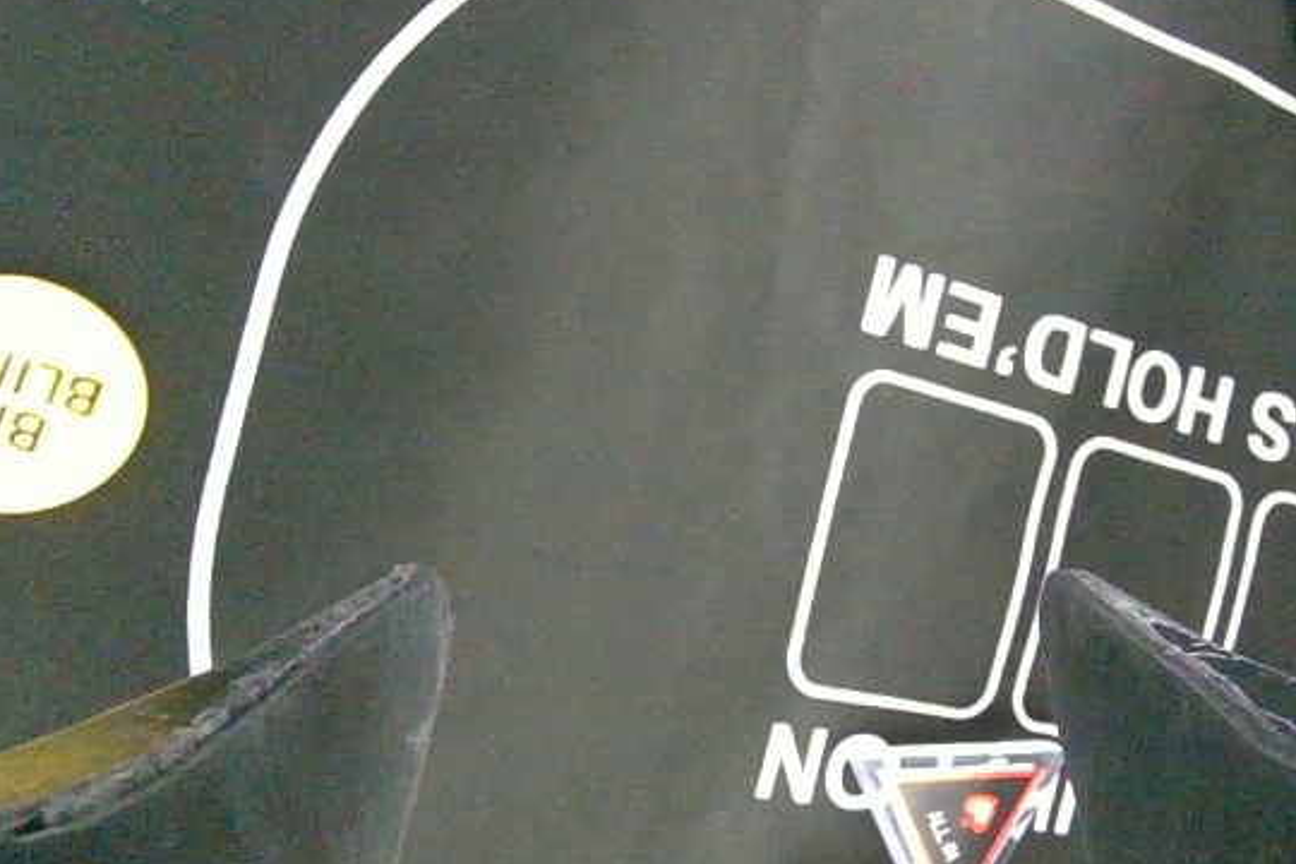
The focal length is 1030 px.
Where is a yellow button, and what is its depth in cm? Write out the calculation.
Location: (6, 387)
Edges: (6, 274), (6, 512)
Apparent size = 512 - 274 = 238 px
Real size ≈ 5.1 cm
Distance from the camera = focal length * real size / apparent size = 1030 * 5.1 / 238 = 22.1 cm
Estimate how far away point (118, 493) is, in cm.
23.0
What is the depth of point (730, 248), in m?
0.276
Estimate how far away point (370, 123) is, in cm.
24.3
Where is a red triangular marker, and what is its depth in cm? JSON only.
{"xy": [951, 795], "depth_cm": 30.2}
